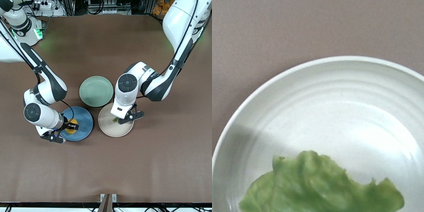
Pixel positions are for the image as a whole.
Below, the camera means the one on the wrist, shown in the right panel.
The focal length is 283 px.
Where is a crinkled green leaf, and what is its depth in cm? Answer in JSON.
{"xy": [320, 204], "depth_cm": 13.9}
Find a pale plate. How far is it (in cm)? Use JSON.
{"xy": [422, 135], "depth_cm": 20.9}
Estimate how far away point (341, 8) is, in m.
0.207
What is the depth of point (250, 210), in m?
0.162
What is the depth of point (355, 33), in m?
0.209
